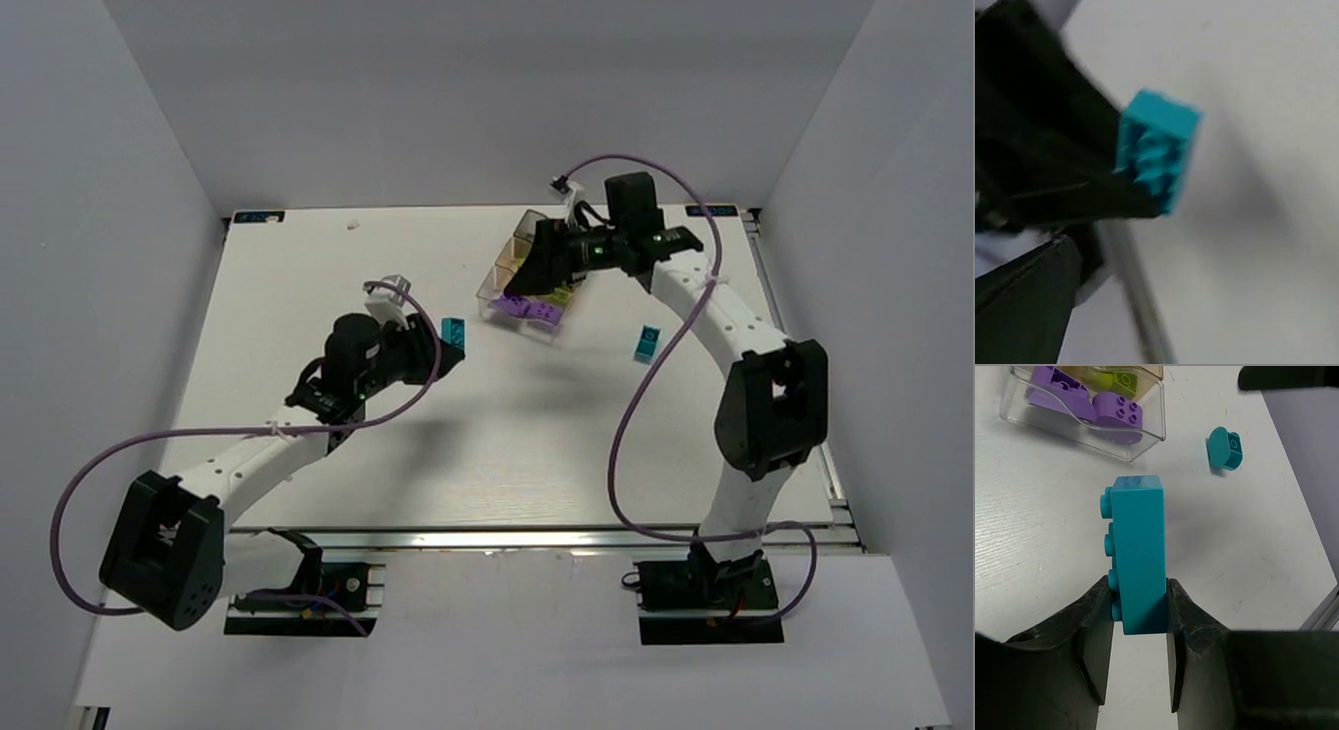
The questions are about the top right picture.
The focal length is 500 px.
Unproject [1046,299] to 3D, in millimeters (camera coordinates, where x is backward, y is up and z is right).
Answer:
(-128, -29, -27)

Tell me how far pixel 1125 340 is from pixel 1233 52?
32.0 centimetres

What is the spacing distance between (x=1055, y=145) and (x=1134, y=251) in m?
0.32

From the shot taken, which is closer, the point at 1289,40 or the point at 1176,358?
the point at 1289,40

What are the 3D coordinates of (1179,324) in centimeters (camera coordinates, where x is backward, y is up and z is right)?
(-48.6, -13.8, 2.3)

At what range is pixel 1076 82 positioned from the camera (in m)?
0.28

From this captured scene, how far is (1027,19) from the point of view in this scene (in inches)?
10.65

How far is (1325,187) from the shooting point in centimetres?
37.6

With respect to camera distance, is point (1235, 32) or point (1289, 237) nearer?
point (1289, 237)

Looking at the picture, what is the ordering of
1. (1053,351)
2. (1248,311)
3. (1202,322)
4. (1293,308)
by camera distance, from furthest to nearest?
(1202,322), (1248,311), (1293,308), (1053,351)

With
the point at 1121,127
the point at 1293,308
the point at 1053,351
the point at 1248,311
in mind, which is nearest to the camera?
the point at 1053,351

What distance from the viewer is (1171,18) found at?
56.7 centimetres

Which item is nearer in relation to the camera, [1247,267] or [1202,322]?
[1247,267]

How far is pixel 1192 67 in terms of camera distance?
1.725 feet

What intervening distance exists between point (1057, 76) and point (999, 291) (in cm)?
18.7

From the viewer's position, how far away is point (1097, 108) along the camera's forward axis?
0.913 feet

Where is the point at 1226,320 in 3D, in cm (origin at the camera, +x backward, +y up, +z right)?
(-43.8, -12.3, 6.2)

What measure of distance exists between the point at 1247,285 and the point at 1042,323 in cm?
32.3

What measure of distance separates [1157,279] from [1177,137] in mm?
321

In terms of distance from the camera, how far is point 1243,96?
0.46m

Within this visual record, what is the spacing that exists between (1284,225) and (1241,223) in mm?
48

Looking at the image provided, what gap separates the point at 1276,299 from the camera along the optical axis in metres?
0.40

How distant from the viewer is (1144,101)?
0.762 feet
